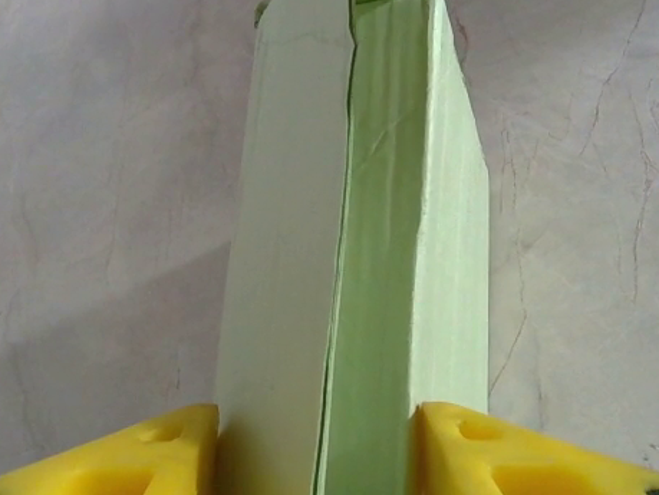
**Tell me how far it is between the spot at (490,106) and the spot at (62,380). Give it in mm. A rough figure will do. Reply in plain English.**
Straight-line distance, the spot at (490,106) to the spot at (62,380): 208 mm.

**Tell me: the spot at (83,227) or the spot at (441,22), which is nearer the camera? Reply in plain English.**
For the spot at (83,227) versus the spot at (441,22), closer to the camera is the spot at (441,22).

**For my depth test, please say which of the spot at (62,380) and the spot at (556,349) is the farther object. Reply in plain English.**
In this photo, of the spot at (62,380) and the spot at (556,349), the more distant one is the spot at (62,380).

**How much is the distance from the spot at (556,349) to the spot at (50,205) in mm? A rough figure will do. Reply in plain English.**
Going straight from the spot at (556,349) to the spot at (50,205) covers 234 mm.

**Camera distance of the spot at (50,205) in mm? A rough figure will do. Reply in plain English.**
From the look of it, the spot at (50,205) is 272 mm from the camera.

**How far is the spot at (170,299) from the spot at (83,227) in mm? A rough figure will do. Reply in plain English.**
The spot at (170,299) and the spot at (83,227) sit about 65 mm from each other.

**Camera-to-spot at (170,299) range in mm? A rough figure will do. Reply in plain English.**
Measured from the camera, the spot at (170,299) is 232 mm away.

